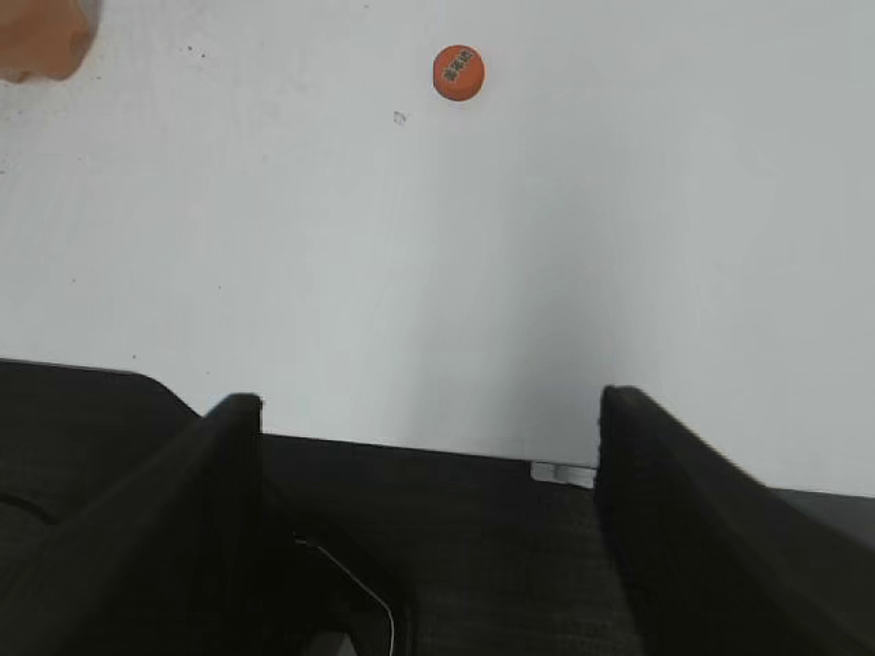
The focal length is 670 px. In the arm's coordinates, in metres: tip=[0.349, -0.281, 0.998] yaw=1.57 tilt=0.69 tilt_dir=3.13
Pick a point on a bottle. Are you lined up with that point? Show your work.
Bottle: at (44, 33)
Spot straight below the gripper: (418, 476)
Offset right in the image ≈ -0.200 m
Offset up in the image ≈ 0.228 m
Image right, in the arm's axes = (cos(yaw), sin(yaw)) = (cos(1.57), sin(1.57)) = (0.001, 1.000)
Image up, in the arm's axes = (-sin(yaw), cos(yaw)) = (-1.000, 0.001)
Move = offset right · image right + offset up · image up = -0.200 · (0.001, 1.000) + 0.228 · (-1.000, 0.001) = (-0.228, -0.200) m
Goal = tip + move = (0.349, -0.281) + (-0.228, -0.200) = (0.121, -0.481) m
Length of the move = √((-0.228)² + (-0.200)²) = 0.303 m
Lined up (within 0.02 m)? 0.303 ≥ 0.02, so no
